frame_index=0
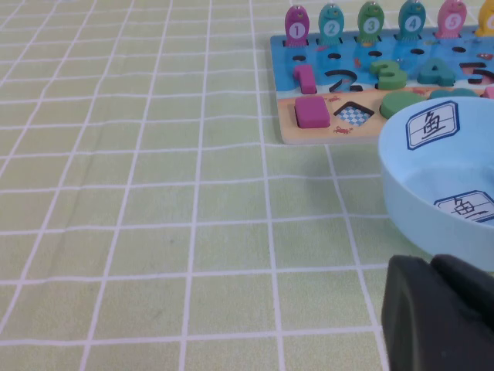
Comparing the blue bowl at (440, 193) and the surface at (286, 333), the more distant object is the blue bowl at (440, 193).
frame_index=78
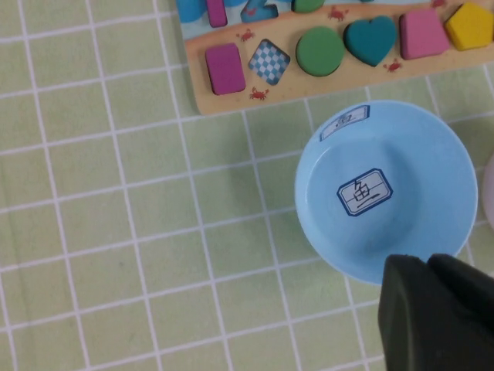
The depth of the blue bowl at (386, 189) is 36 centimetres.
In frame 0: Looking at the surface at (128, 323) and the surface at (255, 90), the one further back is the surface at (255, 90).
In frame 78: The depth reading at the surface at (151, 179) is 35 centimetres.
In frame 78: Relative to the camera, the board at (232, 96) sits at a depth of 36 centimetres.
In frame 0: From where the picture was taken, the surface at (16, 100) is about 44 centimetres away.
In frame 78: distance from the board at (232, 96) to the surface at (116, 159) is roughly 10 centimetres
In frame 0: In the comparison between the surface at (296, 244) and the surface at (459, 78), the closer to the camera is the surface at (296, 244).
